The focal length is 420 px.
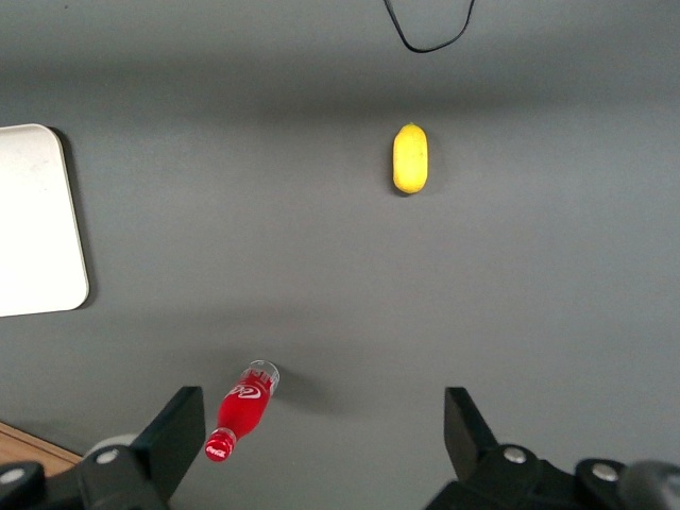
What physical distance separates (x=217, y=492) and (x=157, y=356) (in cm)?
22.9

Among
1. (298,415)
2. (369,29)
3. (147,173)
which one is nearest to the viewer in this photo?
(369,29)

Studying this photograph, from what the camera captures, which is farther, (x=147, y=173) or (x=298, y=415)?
(x=298, y=415)

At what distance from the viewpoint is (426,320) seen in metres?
0.591

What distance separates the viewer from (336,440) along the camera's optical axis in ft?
2.039

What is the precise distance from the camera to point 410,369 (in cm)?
60.2

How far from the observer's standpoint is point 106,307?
603mm

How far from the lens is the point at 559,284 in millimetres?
578

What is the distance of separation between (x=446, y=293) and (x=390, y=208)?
14.2cm

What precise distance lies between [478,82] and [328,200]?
0.245 metres

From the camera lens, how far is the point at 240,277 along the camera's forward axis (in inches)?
23.17

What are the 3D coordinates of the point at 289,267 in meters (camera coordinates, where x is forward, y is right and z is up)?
(0.585, -0.079, -0.021)

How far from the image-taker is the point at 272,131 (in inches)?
22.01

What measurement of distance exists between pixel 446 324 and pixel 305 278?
208 mm

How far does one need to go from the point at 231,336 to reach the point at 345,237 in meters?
0.218

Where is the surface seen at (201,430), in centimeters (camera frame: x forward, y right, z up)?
(14.3, -4.9, -6.1)

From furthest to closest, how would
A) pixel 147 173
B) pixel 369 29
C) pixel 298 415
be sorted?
pixel 298 415 → pixel 147 173 → pixel 369 29

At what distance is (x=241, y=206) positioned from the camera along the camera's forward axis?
1.886ft

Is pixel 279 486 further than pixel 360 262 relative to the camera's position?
Yes

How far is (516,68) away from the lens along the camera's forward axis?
540 millimetres

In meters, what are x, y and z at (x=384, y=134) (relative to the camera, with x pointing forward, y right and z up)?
(0.556, 0.050, 0.155)

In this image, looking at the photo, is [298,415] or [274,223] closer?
[274,223]

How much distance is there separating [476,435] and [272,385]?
1.639 ft
